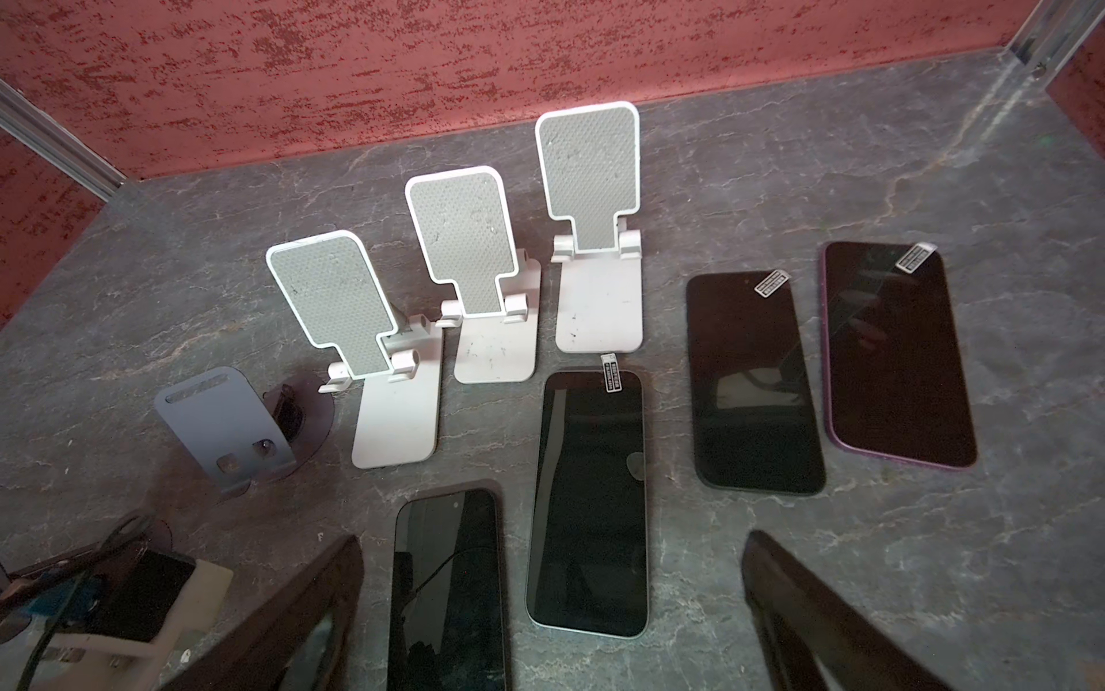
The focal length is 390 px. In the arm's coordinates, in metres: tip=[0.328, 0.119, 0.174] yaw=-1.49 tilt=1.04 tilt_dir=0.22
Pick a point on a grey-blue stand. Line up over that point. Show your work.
Grey-blue stand: at (220, 419)
Going straight down, the gripper lands at: (606, 578)
Gap right in the image ≈ -0.245 m
Gap up in the image ≈ 0.089 m
Image right, in the arm's axes = (cos(yaw), sin(yaw)) = (cos(-1.49), sin(-1.49)) = (0.081, -0.997)
Image up, in the arm's axes = (-sin(yaw), cos(yaw)) = (0.997, 0.081)
Move = gap right × image right + gap up × image up = -0.245 × (0.081, -0.997) + 0.089 × (0.997, 0.081) = (0.069, 0.251) m
Target = tip + move = (0.328, 0.119) + (0.069, 0.251) = (0.397, 0.370) m
Length of the move = √(0.069² + 0.251²) = 0.260 m
Lined up before moving (within 0.02 m)? 0.260 ≥ 0.02, so no
